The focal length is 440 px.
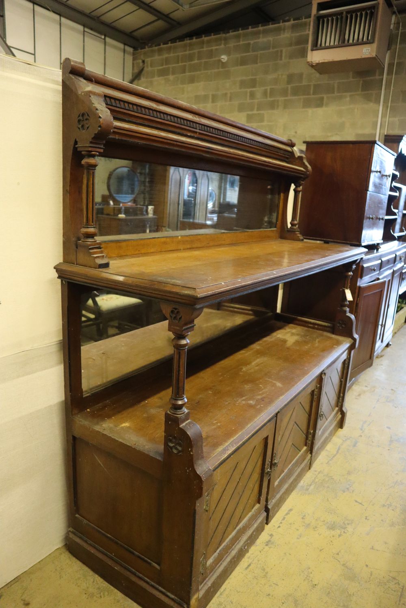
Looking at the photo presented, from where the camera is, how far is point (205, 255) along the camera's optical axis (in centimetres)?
185

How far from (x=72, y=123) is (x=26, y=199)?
28 centimetres

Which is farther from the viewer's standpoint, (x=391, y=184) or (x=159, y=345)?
(x=391, y=184)

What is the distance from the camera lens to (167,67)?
6.40m

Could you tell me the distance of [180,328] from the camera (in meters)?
1.23

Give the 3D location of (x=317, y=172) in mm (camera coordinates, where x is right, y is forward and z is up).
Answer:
(797, 3092, 919)

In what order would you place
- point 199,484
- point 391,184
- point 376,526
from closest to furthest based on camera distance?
1. point 199,484
2. point 376,526
3. point 391,184

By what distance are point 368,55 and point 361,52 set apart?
77 millimetres

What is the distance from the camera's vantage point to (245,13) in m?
5.66

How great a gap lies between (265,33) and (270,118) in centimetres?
101

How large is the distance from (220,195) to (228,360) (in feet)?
2.74

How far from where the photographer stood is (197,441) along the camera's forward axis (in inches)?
52.1

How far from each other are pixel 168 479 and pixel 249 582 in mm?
692

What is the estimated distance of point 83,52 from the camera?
19.5 ft

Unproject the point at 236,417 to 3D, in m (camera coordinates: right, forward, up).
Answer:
(0.12, 1.67, -0.43)

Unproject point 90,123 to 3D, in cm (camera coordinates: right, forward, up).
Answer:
(-33, 132, 54)

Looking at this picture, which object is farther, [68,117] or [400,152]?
[400,152]

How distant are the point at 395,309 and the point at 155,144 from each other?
3.60 metres

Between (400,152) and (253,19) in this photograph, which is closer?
(400,152)

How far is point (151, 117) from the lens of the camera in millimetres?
1520

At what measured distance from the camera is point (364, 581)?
1.77 metres

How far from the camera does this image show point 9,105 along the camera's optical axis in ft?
4.43

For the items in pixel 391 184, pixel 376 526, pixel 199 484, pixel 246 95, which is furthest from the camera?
pixel 246 95
